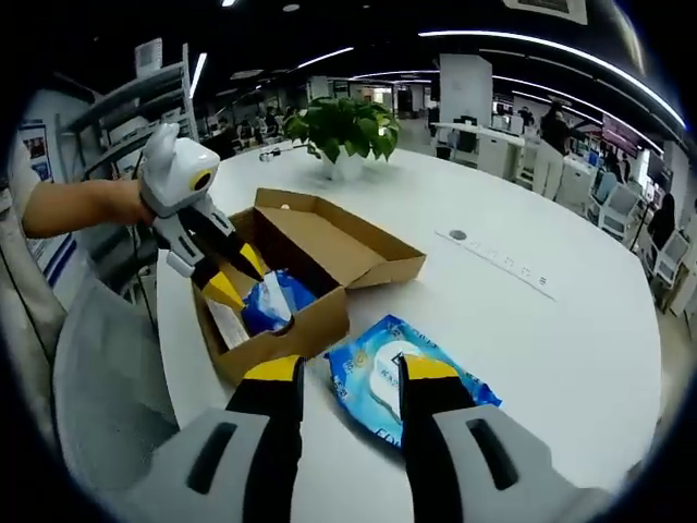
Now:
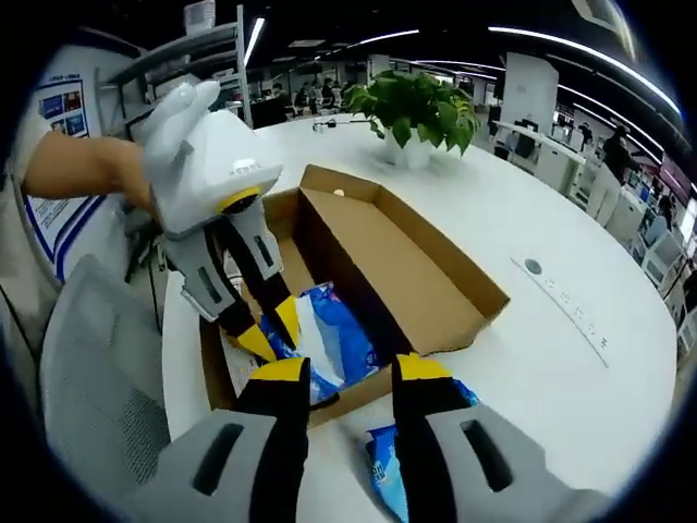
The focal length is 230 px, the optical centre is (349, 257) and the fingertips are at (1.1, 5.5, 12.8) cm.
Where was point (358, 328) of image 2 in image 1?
[308, 292]
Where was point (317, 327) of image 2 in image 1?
[280, 291]
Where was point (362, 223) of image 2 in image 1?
[306, 226]
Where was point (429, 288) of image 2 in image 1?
[357, 257]
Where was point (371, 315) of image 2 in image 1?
[316, 281]
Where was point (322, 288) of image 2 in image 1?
[280, 271]
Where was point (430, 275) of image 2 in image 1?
[361, 252]
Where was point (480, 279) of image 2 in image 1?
[399, 246]
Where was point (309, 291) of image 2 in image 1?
[271, 271]
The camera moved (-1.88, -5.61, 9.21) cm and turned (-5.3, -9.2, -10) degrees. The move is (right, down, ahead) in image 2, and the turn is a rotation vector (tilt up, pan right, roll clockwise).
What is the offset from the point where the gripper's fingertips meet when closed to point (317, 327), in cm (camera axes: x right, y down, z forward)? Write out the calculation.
Match in image 1: (280, 291)
Lens distortion: small
Corrected for the turn = (280, 291) rotated by (5.3, 9.2, 10) degrees = (316, 260)
Shift in y = 260 − 327 = -67 px
Pixels from centre = 260 − 257 = 3 px
Depth = (focal length × move down − pixels from centre × move ahead) ÷ shift = (230 × (-5.61) − 3 × 9.21) ÷ (-67) = (-1290.3 − 27.63) ÷ (-67) = -1317.93 ÷ (-67) = 19.7 cm
Right of the camera ≈ -2.9 cm
Down from the camera ≈ 6.2 cm
From the fingertips = (right, down, depth) − fingertips = (-2.9, 6.2, 19.7) − (1.1, 5.5, 12.8) = (-4.0, 0.7, 6.9) cm
Between the fingers? no
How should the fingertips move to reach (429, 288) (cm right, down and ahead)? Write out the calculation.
Match in image 1: (357, 257)
Lens distortion: small
Corrected for the turn = (357, 257) rotated by (5.3, 9.2, 10) degrees = (396, 240)
Shift in y = 240 − 288 = -48 px
Pixels from centre = 240 − 257 = -17 px
Depth = (focal length × move down − pixels from centre × move ahead) ÷ shift = (230 × (-5.61) − (-17) × 9.21) ÷ (-48) = (-1290.3 − (-156.57)) ÷ (-48) = -1133.73 ÷ (-48) = 23.6 cm
Right of the camera ≈ 8.6 cm
Down from the camera ≈ 3.3 cm
From the fingertips = (right, down, depth) − fingertips = (8.6, 3.3, 23.6) − (1.1, 5.5, 12.8) = (7.5, -2.2, 10.8) cm
Between the fingers? no
